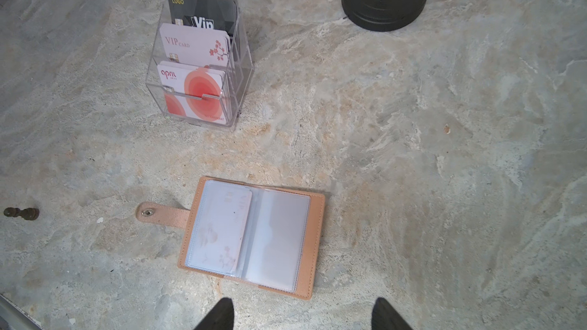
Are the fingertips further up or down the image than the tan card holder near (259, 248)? down
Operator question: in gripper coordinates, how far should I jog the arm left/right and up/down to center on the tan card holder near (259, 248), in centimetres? left by 4.8 centimetres, then down by 8.5 centimetres
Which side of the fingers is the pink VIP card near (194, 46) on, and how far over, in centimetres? left by 12.8 centimetres
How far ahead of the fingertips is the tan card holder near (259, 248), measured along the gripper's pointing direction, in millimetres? 128 millimetres
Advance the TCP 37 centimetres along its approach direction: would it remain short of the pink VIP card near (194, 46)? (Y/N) N
